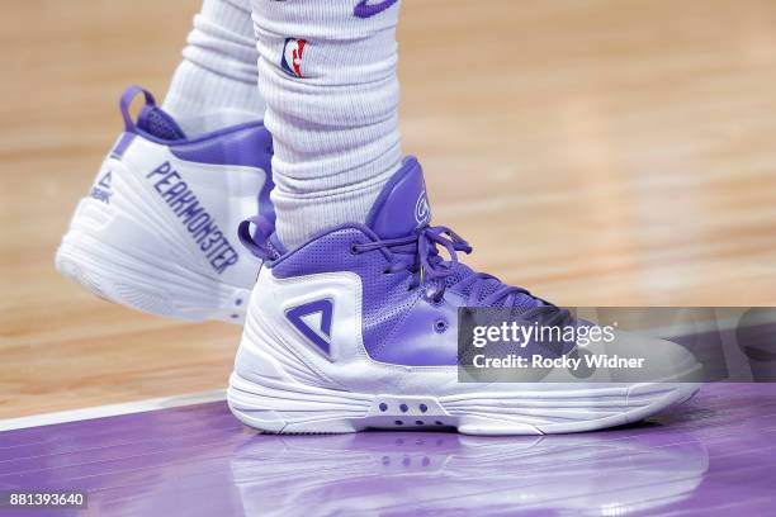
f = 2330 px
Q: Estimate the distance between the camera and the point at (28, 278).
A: Around 226 cm.
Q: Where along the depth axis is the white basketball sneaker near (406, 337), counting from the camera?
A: Around 163 cm.
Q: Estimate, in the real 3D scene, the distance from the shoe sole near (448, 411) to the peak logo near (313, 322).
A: Around 11 cm.
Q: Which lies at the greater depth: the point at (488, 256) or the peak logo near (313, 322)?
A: The point at (488, 256).
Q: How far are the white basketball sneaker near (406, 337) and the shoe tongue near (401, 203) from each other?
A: Around 9 cm.
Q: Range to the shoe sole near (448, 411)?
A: Around 162 cm.
